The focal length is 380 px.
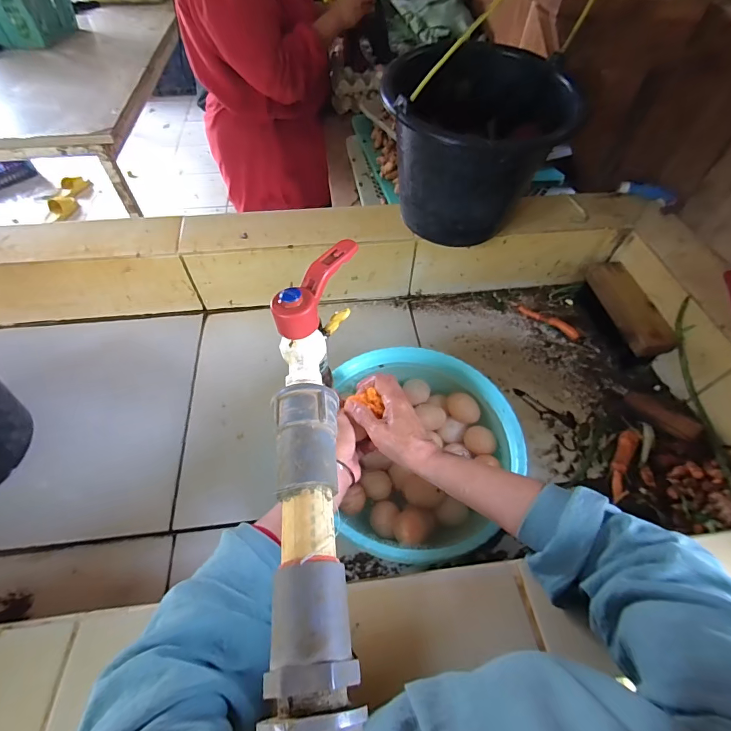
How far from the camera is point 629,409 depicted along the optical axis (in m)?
0.600

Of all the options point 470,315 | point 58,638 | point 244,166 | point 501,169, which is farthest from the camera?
point 244,166

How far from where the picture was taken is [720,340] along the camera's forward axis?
21.28 inches

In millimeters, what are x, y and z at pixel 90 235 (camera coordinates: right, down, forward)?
(-453, -215, 632)

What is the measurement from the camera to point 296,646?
14.9cm

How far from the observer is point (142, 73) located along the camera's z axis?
1.475m

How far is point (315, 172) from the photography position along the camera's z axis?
3.860ft

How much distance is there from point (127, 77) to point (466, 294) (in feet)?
5.401

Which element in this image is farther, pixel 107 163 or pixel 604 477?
pixel 107 163

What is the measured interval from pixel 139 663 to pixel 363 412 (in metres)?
0.273

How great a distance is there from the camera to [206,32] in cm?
85.2

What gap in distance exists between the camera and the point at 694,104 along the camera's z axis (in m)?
0.613

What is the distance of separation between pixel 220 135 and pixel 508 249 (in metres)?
0.869

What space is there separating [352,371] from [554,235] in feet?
1.439

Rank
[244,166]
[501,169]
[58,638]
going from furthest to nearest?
[244,166], [501,169], [58,638]

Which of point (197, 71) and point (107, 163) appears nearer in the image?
point (197, 71)

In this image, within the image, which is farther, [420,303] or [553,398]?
[420,303]

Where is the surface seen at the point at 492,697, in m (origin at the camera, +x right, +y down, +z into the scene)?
(0.082, 0.213, 0.246)

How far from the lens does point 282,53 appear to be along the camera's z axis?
875 millimetres

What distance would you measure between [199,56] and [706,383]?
48.54 inches

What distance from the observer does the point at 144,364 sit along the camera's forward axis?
679mm

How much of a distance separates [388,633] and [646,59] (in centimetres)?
82.4

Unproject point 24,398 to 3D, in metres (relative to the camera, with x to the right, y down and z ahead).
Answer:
(-0.525, 0.050, 0.591)
